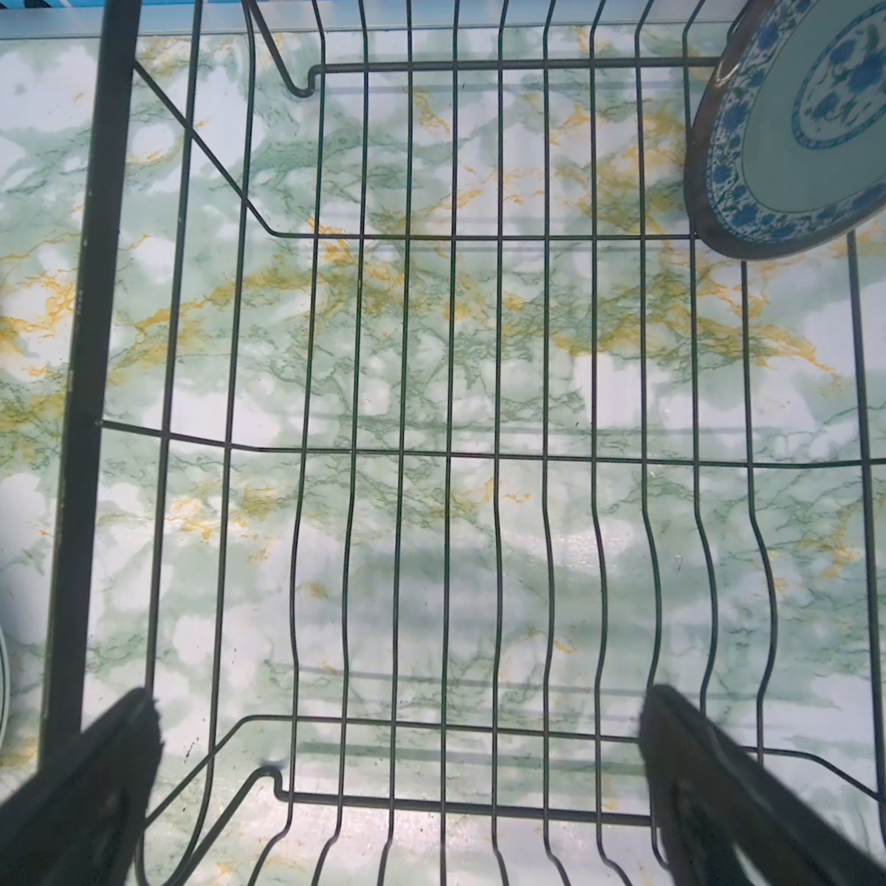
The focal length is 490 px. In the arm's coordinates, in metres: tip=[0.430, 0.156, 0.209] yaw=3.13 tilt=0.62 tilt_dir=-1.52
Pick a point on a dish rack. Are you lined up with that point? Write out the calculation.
Dish rack: at (84, 307)
Where the gripper would land if lowered straight down: (402, 584)
Gap right in the image ≈ -0.098 m
Gap up in the image ≈ 0.094 m
Image right, in the arm's axes = (cos(yaw), sin(yaw)) = (cos(3.13), sin(3.13)) = (-1.000, 0.012)
Image up, in the arm's axes = (-sin(yaw), cos(yaw)) = (-0.012, -1.000)
Move = gap right × image right + gap up × image up = -0.098 × (-1.000, 0.012) + 0.094 × (-0.012, -1.000) = (0.097, -0.095) m
New position = tip + move = (0.430, 0.156) + (0.097, -0.095) = (0.527, 0.061) m
Distance to move = √(0.097² + (-0.095)²) = 0.136 m
Lined up (within 0.02 m)? 0.136 ≥ 0.02, so no
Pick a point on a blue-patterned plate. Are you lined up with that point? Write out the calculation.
Blue-patterned plate: at (845, 123)
Where the gripper would land if lowered straight down: (402, 584)
Gap right in the image ≈ 0.196 m
Gap up in the image ≈ 0.199 m
Image right, in the arm's axes = (cos(yaw), sin(yaw)) = (cos(3.13), sin(3.13)) = (-1.000, 0.012)
Image up, in the arm's axes = (-sin(yaw), cos(yaw)) = (-0.012, -1.000)
Move = gap right × image right + gap up × image up = 0.196 × (-1.000, 0.012) + 0.199 × (-0.012, -1.000) = (-0.198, -0.197) m
New position = tip + move = (0.430, 0.156) + (-0.198, -0.197) = (0.232, -0.041) m
Distance to move = √((-0.198)² + (-0.197)²) = 0.279 m
Lined up (within 0.02 m)? 0.279 ≥ 0.02, so no
